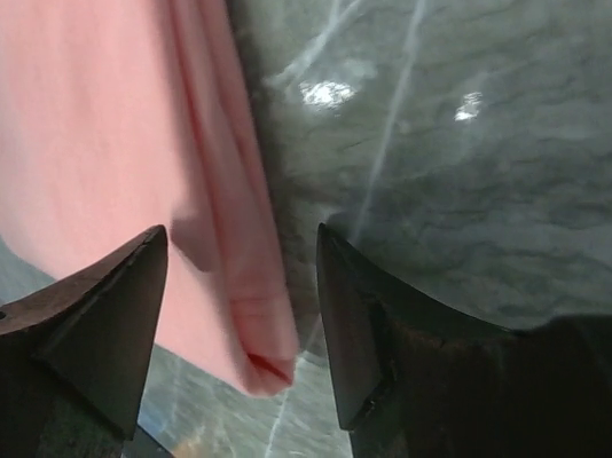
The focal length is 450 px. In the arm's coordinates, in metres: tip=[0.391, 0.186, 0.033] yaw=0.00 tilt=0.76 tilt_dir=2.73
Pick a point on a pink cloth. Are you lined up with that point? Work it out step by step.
Pink cloth: pixel (76, 28)
Going straight down, the gripper lands at: (240, 236)
Offset right in the picture: about -0.065 m
Offset up in the picture: about 0.058 m
Picture right, in the arm's axes = (cos(yaw), sin(yaw)) = (cos(0.00), sin(0.00)) = (1.000, 0.000)
Picture up, in the arm's axes = (-sin(yaw), cos(yaw)) = (0.000, 1.000)
Move = offset right * picture right + offset up * picture up = -0.065 * (1.000, 0.000) + 0.058 * (0.000, 1.000) = (-0.065, 0.058) m
Goal = tip + move = (0.391, 0.186) + (-0.065, 0.058) = (0.326, 0.244) m
Distance to move = sqrt((-0.065)^2 + 0.058^2) = 0.087 m
Lined up (within 0.02 m)? 0.087 >= 0.02, so no
